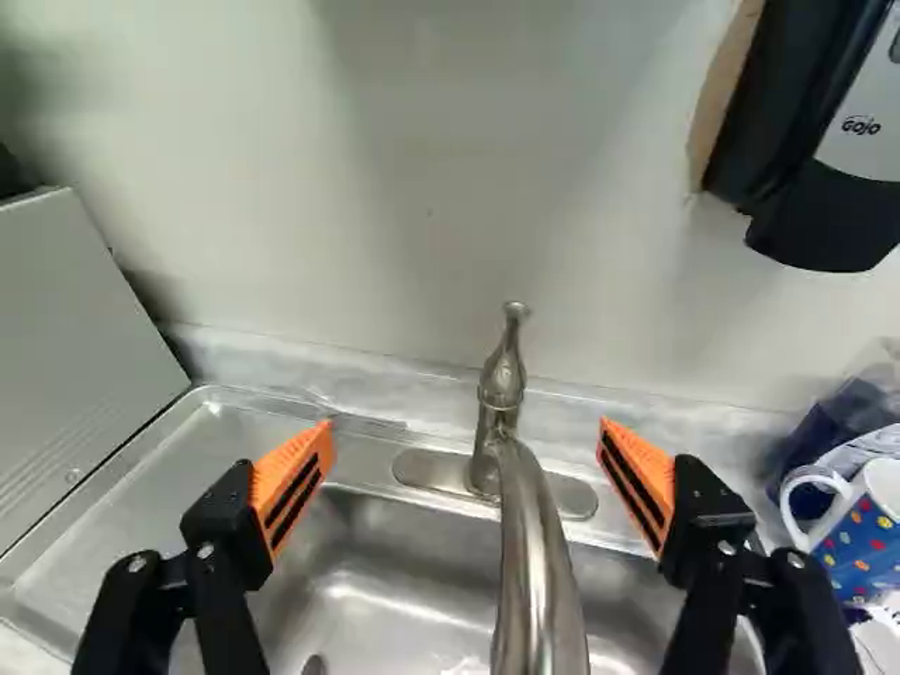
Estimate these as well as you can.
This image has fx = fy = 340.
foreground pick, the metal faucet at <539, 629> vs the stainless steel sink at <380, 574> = the metal faucet
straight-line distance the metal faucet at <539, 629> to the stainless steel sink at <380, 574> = 43 centimetres
